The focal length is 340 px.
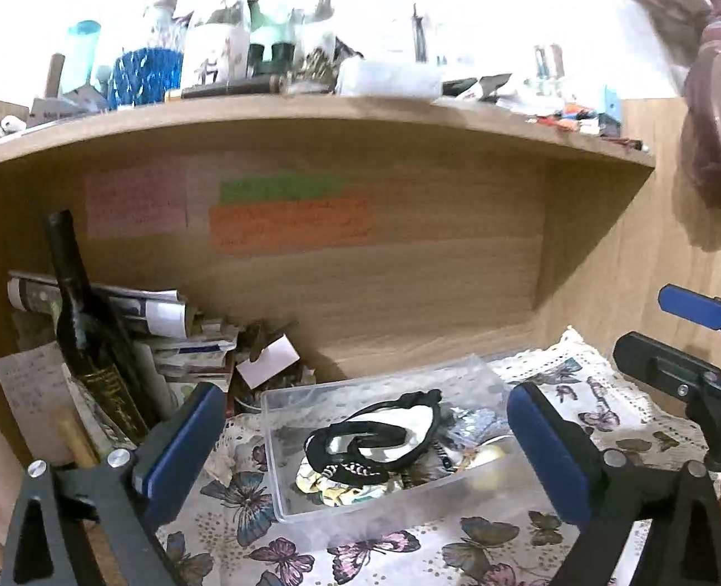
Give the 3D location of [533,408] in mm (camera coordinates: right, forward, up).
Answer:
(52, 90, -35)

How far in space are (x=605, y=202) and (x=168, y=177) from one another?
58.9 cm

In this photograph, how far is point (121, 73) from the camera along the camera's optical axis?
163 millimetres

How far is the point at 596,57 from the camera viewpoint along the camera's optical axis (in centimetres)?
35.6

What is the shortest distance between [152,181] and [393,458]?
1.309 feet

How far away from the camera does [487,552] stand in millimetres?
217

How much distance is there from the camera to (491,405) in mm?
364

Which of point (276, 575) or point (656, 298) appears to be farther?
point (656, 298)

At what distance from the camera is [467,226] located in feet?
1.597

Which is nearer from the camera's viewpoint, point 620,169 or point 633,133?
point 633,133

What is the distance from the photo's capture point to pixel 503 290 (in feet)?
1.782

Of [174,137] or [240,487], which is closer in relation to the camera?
[174,137]

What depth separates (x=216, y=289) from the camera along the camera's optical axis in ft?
1.360

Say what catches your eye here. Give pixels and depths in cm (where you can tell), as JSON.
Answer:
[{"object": "butterfly-print cloth", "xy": [368, 569], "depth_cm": 21.2}, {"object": "dark bottle", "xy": [89, 335], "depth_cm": 21.5}, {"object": "black-and-white garment", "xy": [384, 433], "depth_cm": 26.8}, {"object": "clear plastic box", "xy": [368, 507]}, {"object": "cluttered shelf", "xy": [312, 113], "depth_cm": 18.6}]

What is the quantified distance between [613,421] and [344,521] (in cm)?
38.1

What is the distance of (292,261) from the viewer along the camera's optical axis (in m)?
0.433

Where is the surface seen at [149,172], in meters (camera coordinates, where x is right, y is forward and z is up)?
(-0.259, 0.341, 0.145)

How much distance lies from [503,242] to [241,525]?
52.4 cm
